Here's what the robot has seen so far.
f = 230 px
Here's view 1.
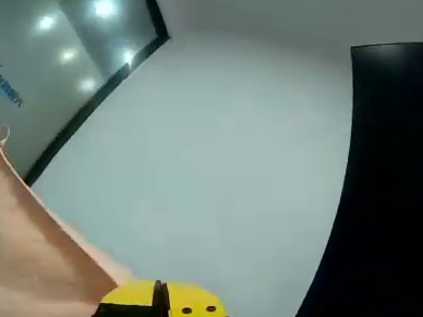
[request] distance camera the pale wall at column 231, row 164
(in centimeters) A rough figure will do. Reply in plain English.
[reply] Depth: 90 cm.
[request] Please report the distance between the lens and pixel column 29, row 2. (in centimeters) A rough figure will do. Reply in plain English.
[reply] Maybe 61 cm.
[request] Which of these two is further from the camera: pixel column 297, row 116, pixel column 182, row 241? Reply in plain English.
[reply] My answer is pixel column 297, row 116.
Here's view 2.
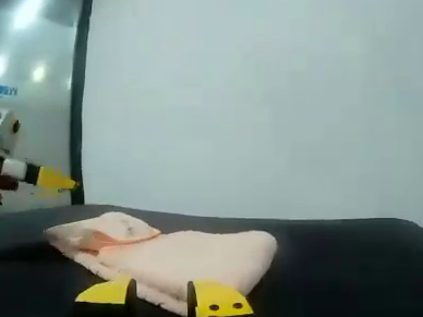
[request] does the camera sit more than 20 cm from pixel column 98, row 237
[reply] Yes
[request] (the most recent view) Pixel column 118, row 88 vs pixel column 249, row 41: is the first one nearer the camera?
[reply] No
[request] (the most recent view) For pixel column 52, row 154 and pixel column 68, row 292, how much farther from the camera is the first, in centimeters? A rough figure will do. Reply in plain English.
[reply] Looks like 72 cm.
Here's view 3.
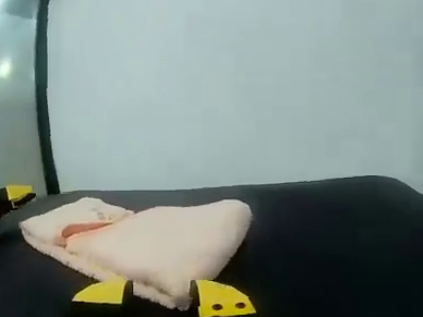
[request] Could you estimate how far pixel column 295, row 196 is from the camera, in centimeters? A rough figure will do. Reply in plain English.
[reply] Depth: 40 cm.
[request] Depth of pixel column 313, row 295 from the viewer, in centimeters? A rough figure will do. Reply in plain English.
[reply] It's roughly 13 cm from the lens.
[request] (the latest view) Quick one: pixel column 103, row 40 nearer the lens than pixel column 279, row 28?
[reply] No
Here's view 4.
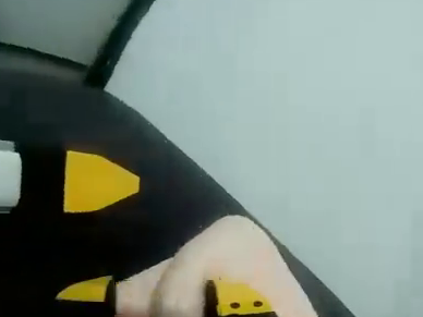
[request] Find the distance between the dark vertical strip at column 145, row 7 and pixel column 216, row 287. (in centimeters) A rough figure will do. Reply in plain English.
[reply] I get 77 cm.
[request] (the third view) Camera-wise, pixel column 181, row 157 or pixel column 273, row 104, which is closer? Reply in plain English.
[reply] That would be pixel column 273, row 104.
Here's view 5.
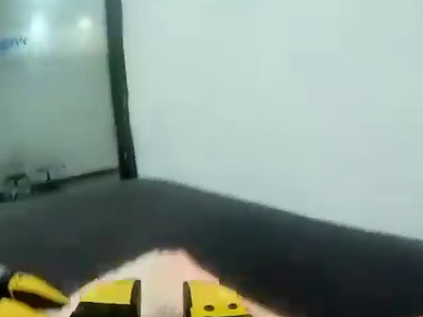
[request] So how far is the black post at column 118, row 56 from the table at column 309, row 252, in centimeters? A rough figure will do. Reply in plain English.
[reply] 81 cm or so.
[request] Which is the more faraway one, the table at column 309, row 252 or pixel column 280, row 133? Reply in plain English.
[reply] I think pixel column 280, row 133.
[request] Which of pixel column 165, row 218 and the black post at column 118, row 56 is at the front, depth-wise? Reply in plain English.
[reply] Pixel column 165, row 218 is nearer.
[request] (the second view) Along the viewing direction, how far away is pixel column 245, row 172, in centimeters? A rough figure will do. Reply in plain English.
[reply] Approximately 63 cm.
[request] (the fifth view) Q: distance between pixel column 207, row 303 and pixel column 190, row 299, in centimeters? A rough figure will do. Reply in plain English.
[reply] Best guess: 1 cm.
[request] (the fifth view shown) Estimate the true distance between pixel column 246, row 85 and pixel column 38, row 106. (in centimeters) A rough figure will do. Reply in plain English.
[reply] 63 cm or so.
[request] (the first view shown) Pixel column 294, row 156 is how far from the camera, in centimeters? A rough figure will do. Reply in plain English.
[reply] 90 cm or so.
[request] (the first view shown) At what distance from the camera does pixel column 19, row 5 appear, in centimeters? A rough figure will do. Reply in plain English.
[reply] Depth: 58 cm.
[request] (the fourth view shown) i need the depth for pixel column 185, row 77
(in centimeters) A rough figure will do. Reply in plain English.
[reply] Looks like 56 cm.
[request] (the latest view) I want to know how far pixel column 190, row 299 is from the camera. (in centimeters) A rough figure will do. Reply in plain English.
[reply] About 9 cm.
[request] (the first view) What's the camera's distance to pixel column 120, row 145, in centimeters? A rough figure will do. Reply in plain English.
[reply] It's about 102 cm away.
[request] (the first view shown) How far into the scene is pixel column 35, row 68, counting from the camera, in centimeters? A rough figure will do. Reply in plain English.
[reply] About 79 cm.
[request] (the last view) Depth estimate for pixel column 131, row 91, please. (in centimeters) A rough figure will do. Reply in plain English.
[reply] Depth: 74 cm.
